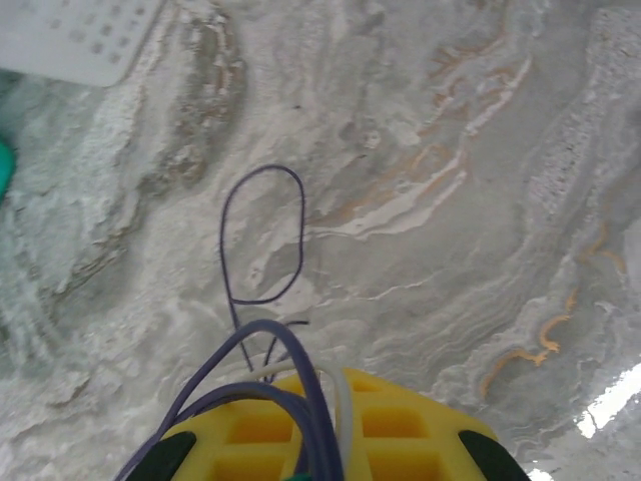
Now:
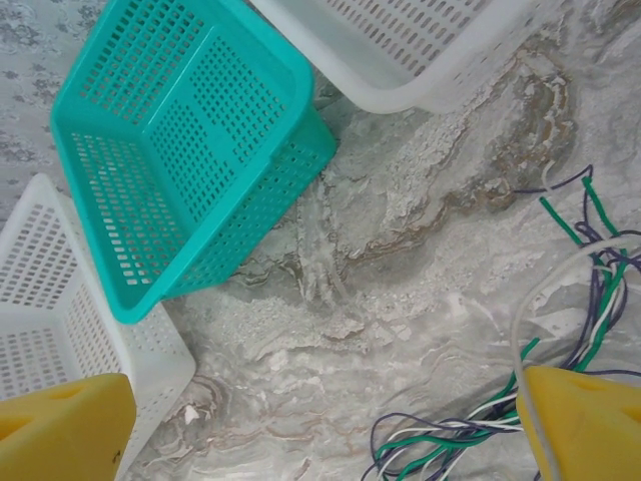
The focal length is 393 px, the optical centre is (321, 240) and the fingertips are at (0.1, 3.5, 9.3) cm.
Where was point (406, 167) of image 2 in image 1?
[93, 162]
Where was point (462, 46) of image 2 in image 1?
out of view
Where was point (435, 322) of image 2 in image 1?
[160, 342]
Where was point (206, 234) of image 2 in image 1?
out of view
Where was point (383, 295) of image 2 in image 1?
[100, 327]
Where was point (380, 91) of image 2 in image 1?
out of view
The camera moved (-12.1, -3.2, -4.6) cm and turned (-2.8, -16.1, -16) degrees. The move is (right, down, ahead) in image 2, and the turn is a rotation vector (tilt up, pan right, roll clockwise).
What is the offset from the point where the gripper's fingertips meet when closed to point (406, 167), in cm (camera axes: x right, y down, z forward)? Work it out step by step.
Match in image 1: (93, 162)
Lens distortion: small
Corrected for the turn = (93, 162) rotated by (2.8, 16.1, 16) degrees = (249, 111)
Parallax in x = 249 - 406 = -157 px
Pixels from centre = 249 - 321 = -72 px
Depth = (focal length * move right - pixels from centre * move ahead) / parallax = (393 * (-12.1) - (-72) * (-4.6)) / (-157) = (-4755.3 - 331.2) / (-157) = -5086.5 / (-157) = 32.4 cm
Right of the camera = (x - centre x) * depth / focal length = (406 - 321) * 32.4 / 393 = 7.0 cm
Down from the camera = (y - centre y) * depth / focal length = (167 - 240) * 32.4 / 393 = -6.0 cm
From the fingertips = (right, down, depth) - fingertips = (7.0, -6.0, 32.4) - (0.1, 3.5, 9.3) = (6.9, -9.5, 23.1) cm
Would closing now pinch that exact spot? no
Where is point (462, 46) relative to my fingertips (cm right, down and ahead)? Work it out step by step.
Match in image 1: out of view, so can't triangulate
Depth by eye ≈ 20.0 cm
Right of the camera = (x - centre x) * depth / focal length = (462 - 321) * 20.0 / 393 = 7.2 cm
Down from the camera = (y - centre y) * depth / focal length = (46 - 240) * 20.0 / 393 = -9.9 cm
From the fingertips = (right, down, depth) - fingertips = (7.2, -9.9, 20.0) - (0.1, 3.5, 9.3) = (7.1, -13.4, 10.7) cm
Would closing now pinch that exact spot? no
